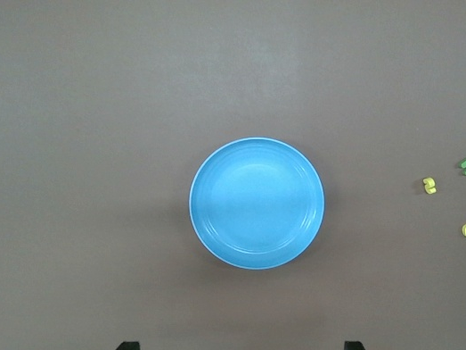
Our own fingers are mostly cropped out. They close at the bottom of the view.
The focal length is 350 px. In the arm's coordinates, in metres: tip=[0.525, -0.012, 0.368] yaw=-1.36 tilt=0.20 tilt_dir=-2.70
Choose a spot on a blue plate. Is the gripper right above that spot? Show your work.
Blue plate: pixel (257, 191)
Going straight down, the gripper lands at: (246, 192)
Error right in the image: about 0.016 m
Error up in the image: about 0.001 m
Image right, in the arm's axes = (cos(yaw), sin(yaw)) = (cos(-1.36), sin(-1.36)) = (0.209, -0.978)
Image up, in the arm's axes = (-sin(yaw), cos(yaw)) = (0.978, 0.209)
Move = error right * image right + error up * image up = 0.016 * (0.209, -0.978) + 0.001 * (0.978, 0.209) = (0.004, -0.015) m
Goal = tip + move = (0.525, -0.012) + (0.004, -0.015) = (0.529, -0.027) m
Distance to move = sqrt(0.004^2 + (-0.015)^2) = 0.016 m
Lined up (within 0.02 m)? 0.016 < 0.02, so yes
